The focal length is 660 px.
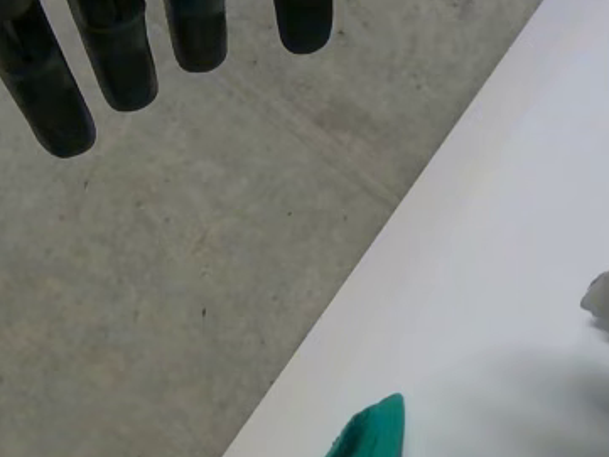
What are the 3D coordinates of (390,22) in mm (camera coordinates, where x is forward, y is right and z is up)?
(701, 89, 210)

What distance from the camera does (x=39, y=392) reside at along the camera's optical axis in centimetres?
62.3

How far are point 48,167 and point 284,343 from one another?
0.923 ft

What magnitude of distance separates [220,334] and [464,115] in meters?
0.339

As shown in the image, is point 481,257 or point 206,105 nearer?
point 481,257

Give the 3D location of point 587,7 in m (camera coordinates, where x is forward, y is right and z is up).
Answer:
(0.577, 0.242, 0.188)

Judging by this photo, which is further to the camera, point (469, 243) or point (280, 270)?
point (280, 270)

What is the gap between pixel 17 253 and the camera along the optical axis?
0.621 meters

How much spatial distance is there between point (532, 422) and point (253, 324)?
0.420 m

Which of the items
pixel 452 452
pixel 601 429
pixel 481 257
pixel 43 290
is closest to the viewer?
pixel 601 429

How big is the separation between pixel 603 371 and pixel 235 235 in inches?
17.73

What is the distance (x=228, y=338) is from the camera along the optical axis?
26.05 inches

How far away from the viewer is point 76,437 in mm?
629

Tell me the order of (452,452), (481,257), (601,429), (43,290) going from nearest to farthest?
1. (601,429)
2. (452,452)
3. (481,257)
4. (43,290)

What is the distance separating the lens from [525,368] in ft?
0.997

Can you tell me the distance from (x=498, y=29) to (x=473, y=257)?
384 mm

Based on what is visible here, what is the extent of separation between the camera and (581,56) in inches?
20.09

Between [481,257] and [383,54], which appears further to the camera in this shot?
[383,54]

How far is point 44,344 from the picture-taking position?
2.049ft

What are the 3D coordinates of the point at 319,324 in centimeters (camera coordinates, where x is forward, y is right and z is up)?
(66.6, 1.5, -9.8)

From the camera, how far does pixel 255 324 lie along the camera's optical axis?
66.7 centimetres

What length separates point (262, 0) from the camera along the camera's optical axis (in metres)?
0.673

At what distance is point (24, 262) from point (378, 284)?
329 millimetres
